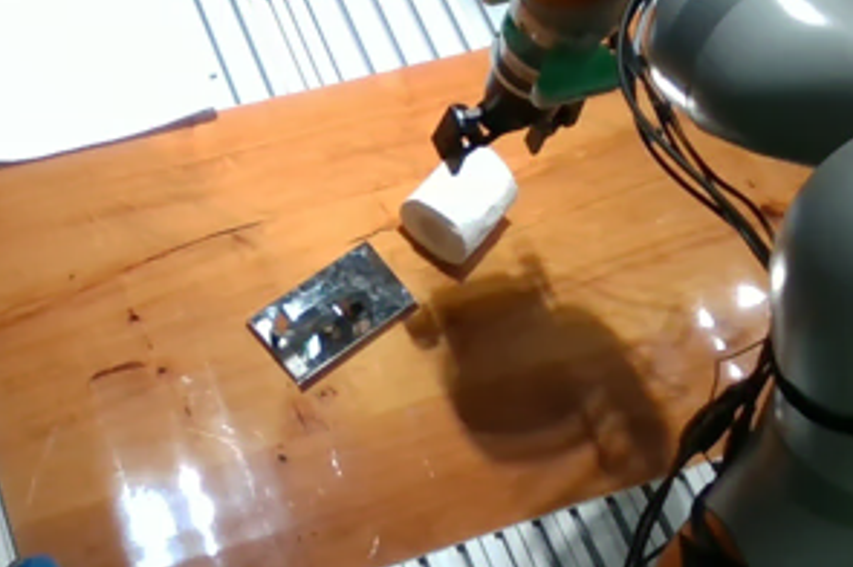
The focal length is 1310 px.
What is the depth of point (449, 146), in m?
1.26
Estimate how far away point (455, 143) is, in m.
1.25
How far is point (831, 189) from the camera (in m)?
0.72
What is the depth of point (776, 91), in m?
0.83
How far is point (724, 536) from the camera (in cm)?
92.7
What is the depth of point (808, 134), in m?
0.84
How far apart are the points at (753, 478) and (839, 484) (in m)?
0.07
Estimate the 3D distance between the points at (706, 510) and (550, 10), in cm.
41.6
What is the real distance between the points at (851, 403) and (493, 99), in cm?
53.2
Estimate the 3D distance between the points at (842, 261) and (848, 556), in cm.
25.9
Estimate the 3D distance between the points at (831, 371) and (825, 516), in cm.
14.6
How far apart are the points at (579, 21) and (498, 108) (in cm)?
16.7
